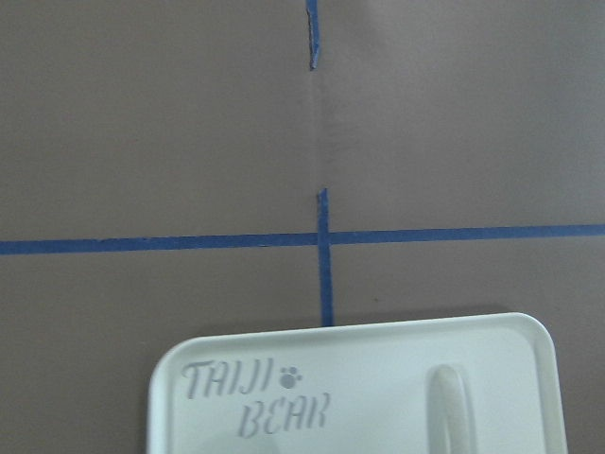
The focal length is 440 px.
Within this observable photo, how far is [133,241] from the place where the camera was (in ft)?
1.03

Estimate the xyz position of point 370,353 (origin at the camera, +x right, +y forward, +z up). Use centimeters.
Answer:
(5.0, 33.0, -9.3)

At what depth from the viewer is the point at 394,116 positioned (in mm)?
372

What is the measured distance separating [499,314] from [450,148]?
0.469ft

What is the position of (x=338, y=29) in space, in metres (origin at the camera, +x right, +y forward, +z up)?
(0.031, 0.378, 0.172)

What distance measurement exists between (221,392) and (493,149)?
11.80 inches

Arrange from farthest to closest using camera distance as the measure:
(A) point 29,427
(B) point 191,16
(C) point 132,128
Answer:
(B) point 191,16, (C) point 132,128, (A) point 29,427

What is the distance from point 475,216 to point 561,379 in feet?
0.49

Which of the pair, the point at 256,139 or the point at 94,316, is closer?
the point at 94,316

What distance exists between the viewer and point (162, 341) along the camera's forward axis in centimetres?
30.6

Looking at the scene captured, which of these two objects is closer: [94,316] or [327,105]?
[94,316]

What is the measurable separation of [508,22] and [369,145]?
194 millimetres

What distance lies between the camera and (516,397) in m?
0.34

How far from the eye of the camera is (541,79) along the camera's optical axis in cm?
40.8

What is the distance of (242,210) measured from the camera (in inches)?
13.11

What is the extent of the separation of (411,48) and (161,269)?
0.925 feet

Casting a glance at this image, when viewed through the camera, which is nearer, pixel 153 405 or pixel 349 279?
pixel 153 405

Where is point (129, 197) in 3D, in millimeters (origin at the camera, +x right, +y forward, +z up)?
(-126, 319, 24)

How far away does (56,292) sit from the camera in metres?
0.30

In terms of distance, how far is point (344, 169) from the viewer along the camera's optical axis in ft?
1.16

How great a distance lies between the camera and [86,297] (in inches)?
11.92

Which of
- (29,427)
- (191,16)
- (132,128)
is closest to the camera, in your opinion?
(29,427)

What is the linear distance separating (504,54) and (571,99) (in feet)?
0.25
